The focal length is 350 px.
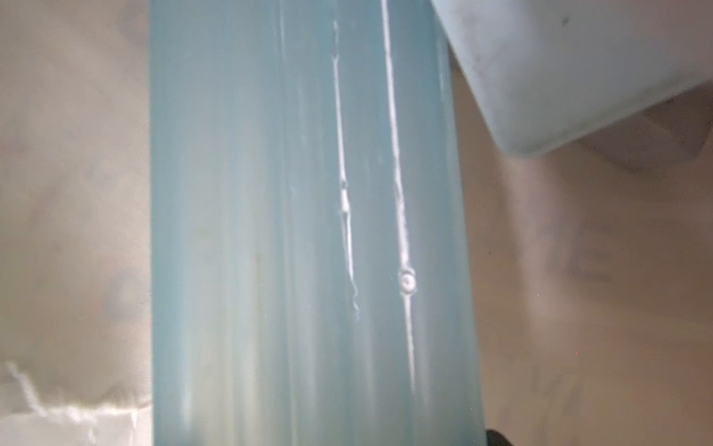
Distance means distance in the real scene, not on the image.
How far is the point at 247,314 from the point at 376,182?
0.140 feet

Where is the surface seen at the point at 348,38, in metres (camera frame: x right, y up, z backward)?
(-0.002, 0.041, -0.087)

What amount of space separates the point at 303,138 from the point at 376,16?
0.03 m

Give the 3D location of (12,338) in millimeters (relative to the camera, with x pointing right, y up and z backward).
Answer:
(-154, -48, -138)

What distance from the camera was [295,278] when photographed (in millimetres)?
81

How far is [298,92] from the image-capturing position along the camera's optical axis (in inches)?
3.38

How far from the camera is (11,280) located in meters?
0.14

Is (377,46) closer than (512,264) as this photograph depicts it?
Yes

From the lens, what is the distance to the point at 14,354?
13.8 centimetres

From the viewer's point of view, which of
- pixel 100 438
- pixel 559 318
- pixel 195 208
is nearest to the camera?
pixel 195 208

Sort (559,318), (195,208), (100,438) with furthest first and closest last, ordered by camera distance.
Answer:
(559,318), (100,438), (195,208)

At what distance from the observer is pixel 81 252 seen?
0.478 feet

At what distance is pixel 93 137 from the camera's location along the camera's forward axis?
0.15 meters

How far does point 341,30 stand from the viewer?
0.09 metres

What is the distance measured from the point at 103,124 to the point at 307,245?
12.9 cm

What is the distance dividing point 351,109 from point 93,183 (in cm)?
13.3

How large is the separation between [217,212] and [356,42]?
0.05 m

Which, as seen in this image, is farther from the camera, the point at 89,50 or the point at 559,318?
the point at 559,318

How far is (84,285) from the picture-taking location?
145 mm

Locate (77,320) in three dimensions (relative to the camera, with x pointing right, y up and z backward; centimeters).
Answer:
(-12.7, -4.1, -14.4)

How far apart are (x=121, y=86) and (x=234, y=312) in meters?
0.13

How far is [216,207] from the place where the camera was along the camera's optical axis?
82 millimetres
